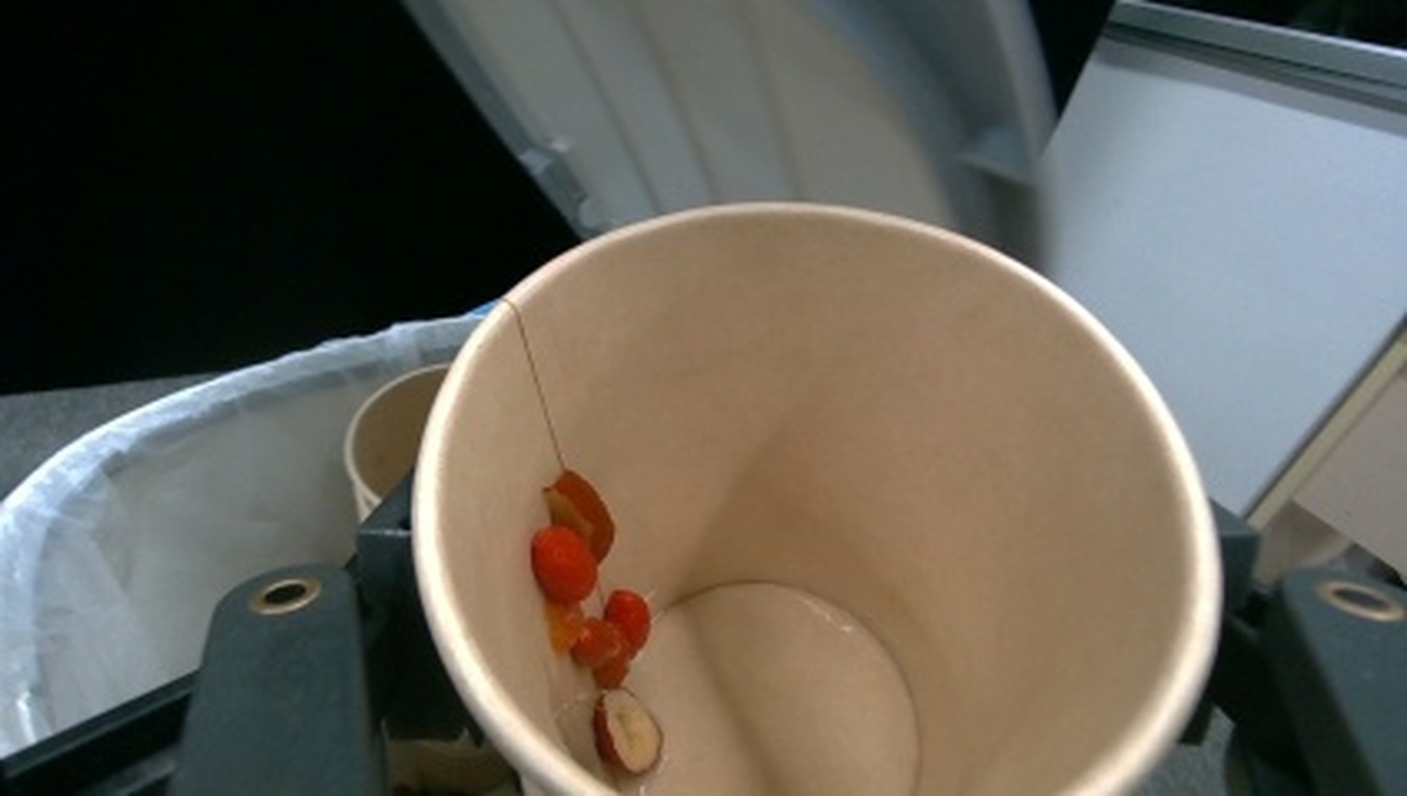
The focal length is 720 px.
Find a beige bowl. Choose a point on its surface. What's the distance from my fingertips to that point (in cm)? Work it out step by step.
Where the fingertips would meet: at (758, 453), depth ≈ 11.2 cm
Beige bowl: at (867, 432), depth ≈ 12.8 cm
Forward = object depth − fingertip depth = 12.8 − 11.2 = 1.6 cm
Right of the fingertips ≈ 2.1 cm
Down from the fingertips ≈ -0.2 cm
Distance = √(forward² + right² + down²) = √(1.6² + 2.1² + (-0.2)²) = 2.6 cm
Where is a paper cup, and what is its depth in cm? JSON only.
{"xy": [379, 442], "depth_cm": 23.6}
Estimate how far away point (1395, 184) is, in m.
1.05
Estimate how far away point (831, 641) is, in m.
0.16
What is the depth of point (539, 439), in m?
0.10
